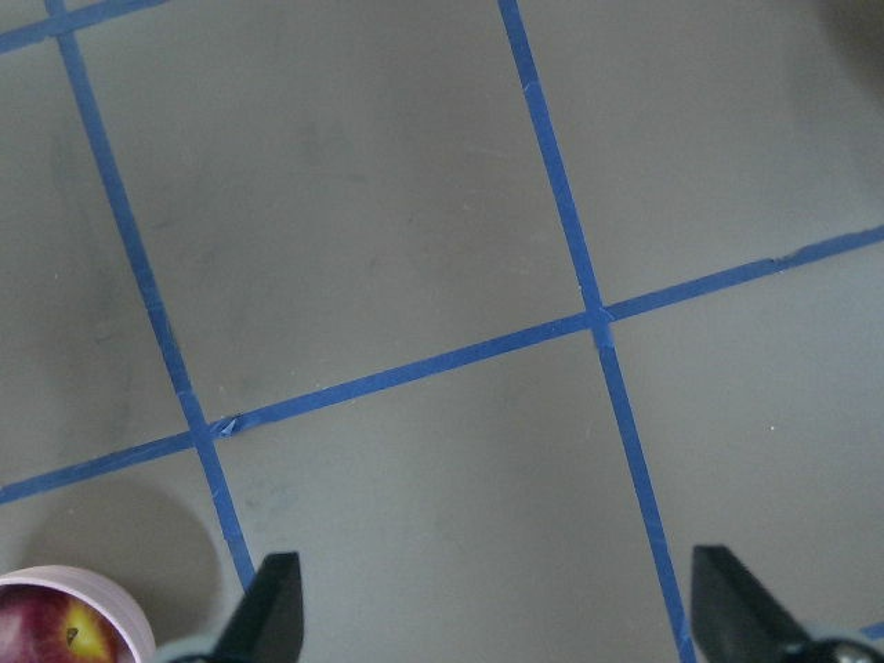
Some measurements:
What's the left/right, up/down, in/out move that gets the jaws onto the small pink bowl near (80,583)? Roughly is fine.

Left 20 cm, down 9 cm and forward 16 cm.

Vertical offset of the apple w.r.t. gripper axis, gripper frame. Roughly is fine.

Down 11 cm.

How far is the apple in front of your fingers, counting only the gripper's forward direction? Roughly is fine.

16 cm.

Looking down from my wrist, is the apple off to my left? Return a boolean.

True

